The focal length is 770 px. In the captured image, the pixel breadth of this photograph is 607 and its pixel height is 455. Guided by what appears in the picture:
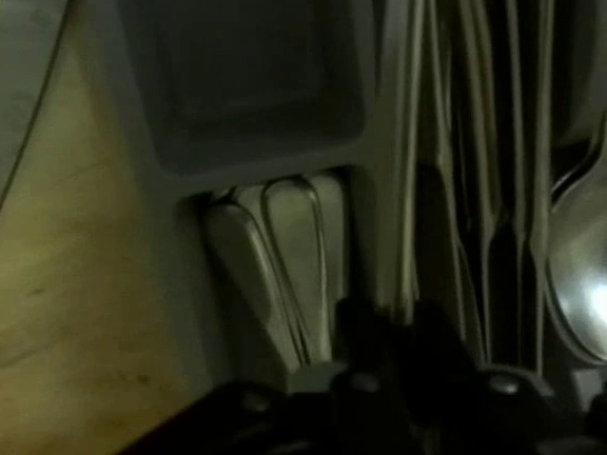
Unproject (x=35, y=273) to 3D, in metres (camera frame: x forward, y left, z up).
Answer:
(0.267, 0.095, -0.016)

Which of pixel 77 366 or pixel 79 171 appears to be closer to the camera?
pixel 79 171

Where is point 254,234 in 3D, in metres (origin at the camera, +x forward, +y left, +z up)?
(0.255, 0.016, -0.002)

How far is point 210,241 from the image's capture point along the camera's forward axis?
0.857 feet

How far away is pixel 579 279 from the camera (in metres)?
0.260

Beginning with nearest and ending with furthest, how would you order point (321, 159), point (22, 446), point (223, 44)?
point (321, 159) < point (223, 44) < point (22, 446)

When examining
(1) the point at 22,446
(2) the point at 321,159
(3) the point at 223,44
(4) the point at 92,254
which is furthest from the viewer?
(1) the point at 22,446

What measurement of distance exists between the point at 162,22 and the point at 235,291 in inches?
3.62

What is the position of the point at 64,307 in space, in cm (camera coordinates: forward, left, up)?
(27.2, 8.6, -2.9)

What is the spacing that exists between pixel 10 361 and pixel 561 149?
206 mm

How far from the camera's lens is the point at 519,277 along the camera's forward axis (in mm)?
261

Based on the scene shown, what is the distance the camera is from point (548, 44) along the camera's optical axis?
22.7 cm

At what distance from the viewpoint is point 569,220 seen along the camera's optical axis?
0.837 feet

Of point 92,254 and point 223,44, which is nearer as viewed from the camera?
point 223,44

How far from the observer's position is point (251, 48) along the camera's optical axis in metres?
0.246

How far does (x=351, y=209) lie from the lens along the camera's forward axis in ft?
0.838

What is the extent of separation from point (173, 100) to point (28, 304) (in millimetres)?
92

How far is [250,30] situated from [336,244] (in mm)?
74

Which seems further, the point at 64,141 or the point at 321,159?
the point at 64,141

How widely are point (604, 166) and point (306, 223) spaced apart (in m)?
0.095

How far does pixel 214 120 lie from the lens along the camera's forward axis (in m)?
0.249

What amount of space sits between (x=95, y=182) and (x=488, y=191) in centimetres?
12.8

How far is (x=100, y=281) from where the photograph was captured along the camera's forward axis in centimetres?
27.1
